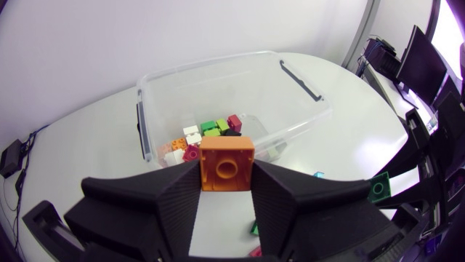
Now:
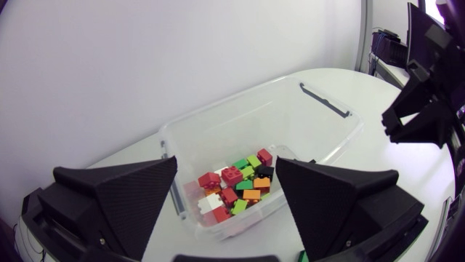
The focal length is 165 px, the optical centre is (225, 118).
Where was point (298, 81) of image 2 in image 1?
[279, 58]
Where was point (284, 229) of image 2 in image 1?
[242, 195]
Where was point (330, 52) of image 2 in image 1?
[321, 43]
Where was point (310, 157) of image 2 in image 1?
[276, 129]
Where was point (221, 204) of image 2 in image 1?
[185, 160]
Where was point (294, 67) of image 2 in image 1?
[281, 47]
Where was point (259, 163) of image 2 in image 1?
[228, 127]
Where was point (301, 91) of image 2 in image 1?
[280, 68]
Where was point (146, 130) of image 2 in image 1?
[125, 83]
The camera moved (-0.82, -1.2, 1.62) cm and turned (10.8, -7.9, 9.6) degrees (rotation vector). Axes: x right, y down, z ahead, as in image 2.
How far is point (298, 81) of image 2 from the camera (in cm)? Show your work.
In image 1: (279, 58)
Lens distortion: too large to triangulate
Estimated depth ≈ 30.2 cm
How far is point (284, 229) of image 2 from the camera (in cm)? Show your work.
In image 1: (242, 195)
Lens distortion: too large to triangulate
Estimated depth ≈ 24.3 cm
